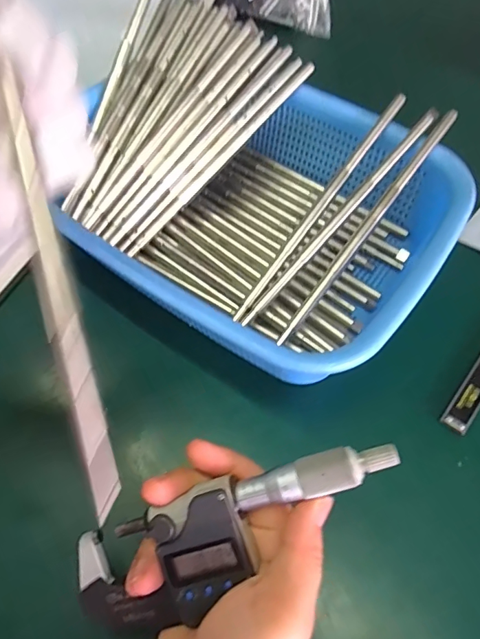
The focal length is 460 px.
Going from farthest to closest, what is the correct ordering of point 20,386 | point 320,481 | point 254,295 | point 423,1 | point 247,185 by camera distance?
1. point 423,1
2. point 247,185
3. point 20,386
4. point 254,295
5. point 320,481

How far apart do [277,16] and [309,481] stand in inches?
20.27

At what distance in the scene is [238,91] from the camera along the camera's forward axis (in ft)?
1.175

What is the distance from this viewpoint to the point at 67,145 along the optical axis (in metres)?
0.202

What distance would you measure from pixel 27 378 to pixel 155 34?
11.25 inches

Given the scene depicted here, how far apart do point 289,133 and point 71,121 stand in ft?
0.774

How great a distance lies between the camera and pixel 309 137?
0.383 meters

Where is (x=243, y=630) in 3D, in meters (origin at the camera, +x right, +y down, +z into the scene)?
(0.001, 0.122, 0.182)

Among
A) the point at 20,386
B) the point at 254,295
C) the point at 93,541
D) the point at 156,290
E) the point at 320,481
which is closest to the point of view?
the point at 320,481

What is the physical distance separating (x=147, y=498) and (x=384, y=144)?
0.290m

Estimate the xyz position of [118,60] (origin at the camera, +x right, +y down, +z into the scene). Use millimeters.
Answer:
(-94, -202, 361)

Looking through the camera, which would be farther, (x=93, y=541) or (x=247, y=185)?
(x=247, y=185)

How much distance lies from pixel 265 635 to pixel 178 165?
0.299 metres

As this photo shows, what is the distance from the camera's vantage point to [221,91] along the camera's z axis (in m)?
0.358

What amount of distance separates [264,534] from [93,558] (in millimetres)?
86

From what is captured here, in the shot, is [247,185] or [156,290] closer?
[156,290]

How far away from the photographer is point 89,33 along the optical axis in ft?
1.744

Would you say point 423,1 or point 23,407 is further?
point 423,1

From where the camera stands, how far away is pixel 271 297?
0.306m

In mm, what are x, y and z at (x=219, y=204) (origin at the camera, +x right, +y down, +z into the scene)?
(-18, -96, 388)

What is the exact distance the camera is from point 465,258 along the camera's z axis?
36.2cm

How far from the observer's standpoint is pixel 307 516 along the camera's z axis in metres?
0.206

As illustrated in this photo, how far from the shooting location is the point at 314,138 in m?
0.382
